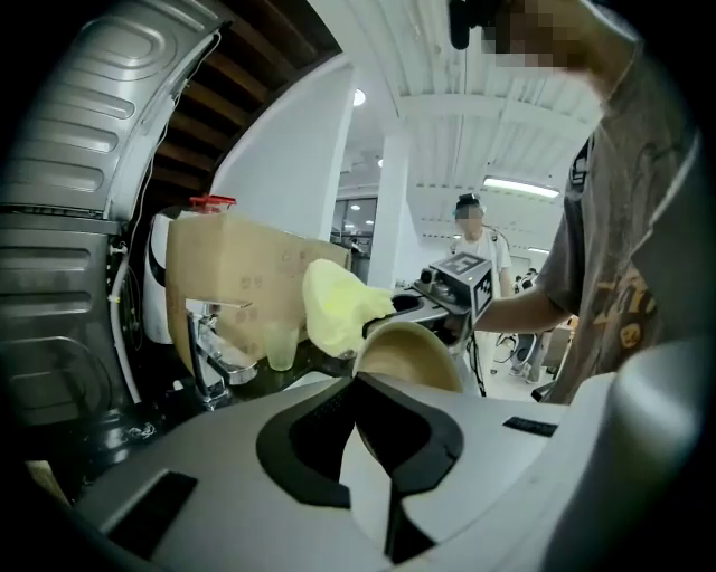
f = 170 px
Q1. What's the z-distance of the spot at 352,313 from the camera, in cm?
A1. 15.2 cm.

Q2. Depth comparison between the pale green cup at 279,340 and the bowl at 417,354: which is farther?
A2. The pale green cup.

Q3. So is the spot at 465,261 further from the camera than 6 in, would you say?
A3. Yes.

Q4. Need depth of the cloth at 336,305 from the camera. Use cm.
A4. 13.8 cm.

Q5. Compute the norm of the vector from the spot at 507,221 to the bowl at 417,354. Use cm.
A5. 430.5 cm.

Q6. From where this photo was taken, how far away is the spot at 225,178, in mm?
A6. 1258 mm.

